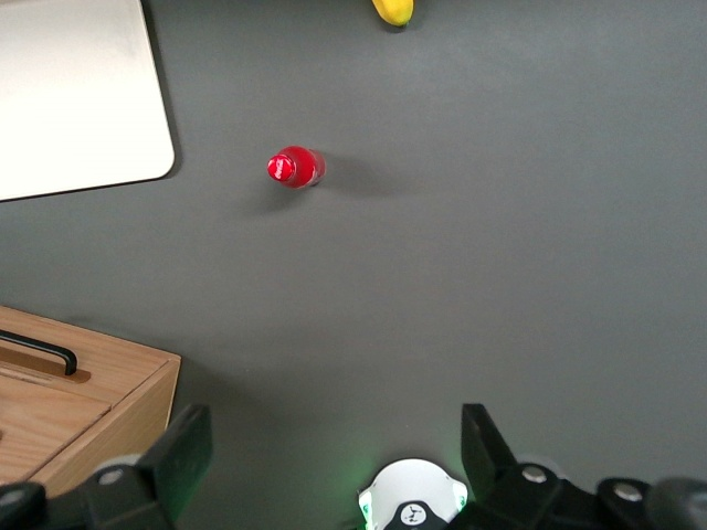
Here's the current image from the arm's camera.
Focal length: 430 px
Tell me the distance between the camera and the red bottle at (295, 166). Answer: 46.9 cm
Tell me: point (622, 502) or the cabinet at (101, 387), which is nearer the camera? Answer: Point (622, 502)
Please tell me the depth of point (455, 69) as seen from the camera. Answer: 60.1 cm
Estimate, in the real 3D scene, the distance from the red bottle at (295, 166) to the cabinet at (101, 387). Answer: 40.7 cm
depth from camera for point (496, 343) Answer: 69.0 cm
Need the farther of point (337, 163) and point (457, 462) from the camera. Answer: Point (457, 462)
